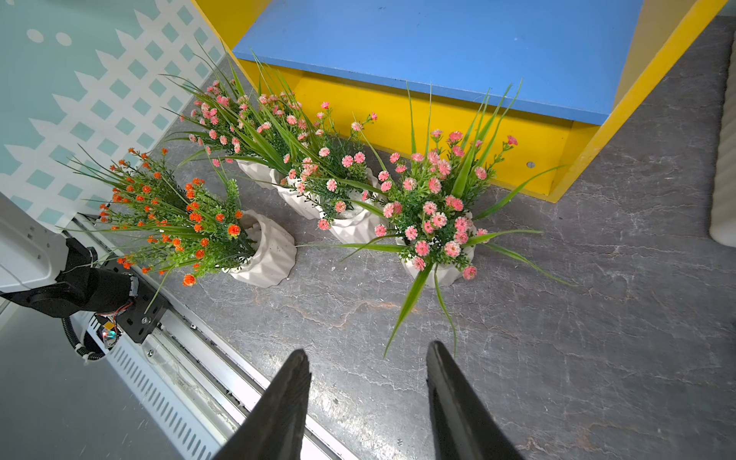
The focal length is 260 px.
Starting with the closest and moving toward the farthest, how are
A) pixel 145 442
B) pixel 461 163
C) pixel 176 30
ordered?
pixel 461 163 → pixel 145 442 → pixel 176 30

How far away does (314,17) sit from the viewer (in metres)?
0.383

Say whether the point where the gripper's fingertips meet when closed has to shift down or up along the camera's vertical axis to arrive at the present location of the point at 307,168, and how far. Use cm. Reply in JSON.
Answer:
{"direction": "up", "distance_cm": 10.2}

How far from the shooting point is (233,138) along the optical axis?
334 mm

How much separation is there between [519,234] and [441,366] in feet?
1.000

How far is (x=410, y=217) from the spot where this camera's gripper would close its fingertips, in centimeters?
13.5

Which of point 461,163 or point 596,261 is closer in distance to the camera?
point 461,163

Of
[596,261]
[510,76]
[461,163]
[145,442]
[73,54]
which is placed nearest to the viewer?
[461,163]

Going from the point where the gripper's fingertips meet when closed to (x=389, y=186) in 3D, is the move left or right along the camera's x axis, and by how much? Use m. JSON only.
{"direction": "right", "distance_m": 0.023}

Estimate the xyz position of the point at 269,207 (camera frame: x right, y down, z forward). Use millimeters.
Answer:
(-163, -25, 455)

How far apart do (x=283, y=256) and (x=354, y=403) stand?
7.81 inches

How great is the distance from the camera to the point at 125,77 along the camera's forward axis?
1.959ft

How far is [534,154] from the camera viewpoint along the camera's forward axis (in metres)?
0.355

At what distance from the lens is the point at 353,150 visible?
269 mm

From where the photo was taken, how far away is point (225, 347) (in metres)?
0.382

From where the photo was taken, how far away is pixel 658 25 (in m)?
0.184

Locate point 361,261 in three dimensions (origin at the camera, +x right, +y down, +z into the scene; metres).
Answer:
(-0.001, 0.052, 0.375)

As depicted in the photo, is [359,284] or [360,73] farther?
[359,284]

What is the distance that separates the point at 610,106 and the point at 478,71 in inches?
4.51

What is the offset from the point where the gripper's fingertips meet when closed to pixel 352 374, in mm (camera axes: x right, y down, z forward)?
(-13, 126, 227)

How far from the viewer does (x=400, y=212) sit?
0.210 m

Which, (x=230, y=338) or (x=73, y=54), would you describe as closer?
(x=230, y=338)

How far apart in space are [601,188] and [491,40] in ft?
0.730

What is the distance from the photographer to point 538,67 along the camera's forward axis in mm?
246

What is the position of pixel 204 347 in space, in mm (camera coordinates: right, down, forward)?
(-239, 176, 390)

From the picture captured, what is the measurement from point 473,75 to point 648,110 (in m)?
0.282

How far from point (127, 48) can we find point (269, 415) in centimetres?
83.8
